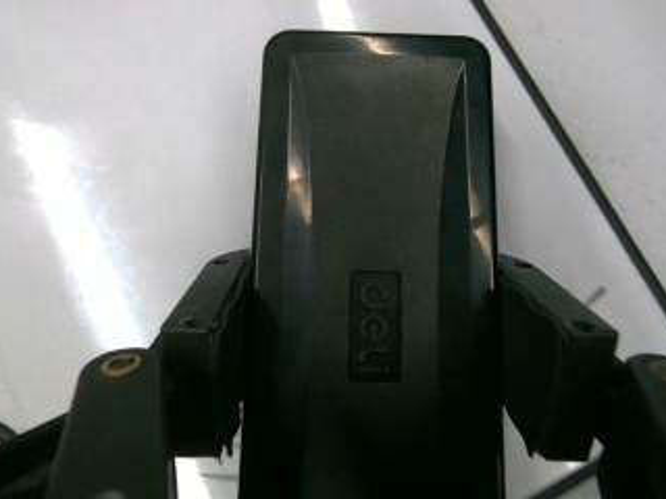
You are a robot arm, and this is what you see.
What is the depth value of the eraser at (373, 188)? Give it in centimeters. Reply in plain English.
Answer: The depth of the eraser at (373, 188) is 8 centimeters.
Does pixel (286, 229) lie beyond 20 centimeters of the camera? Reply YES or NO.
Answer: NO
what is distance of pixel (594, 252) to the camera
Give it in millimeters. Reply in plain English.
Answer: Pixel (594, 252) is at a depth of 122 millimeters.
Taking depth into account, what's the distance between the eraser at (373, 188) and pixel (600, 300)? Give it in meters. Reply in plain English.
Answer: Taking depth into account, the eraser at (373, 188) and pixel (600, 300) are 0.08 meters apart.
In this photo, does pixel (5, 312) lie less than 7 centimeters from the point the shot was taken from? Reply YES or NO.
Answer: NO
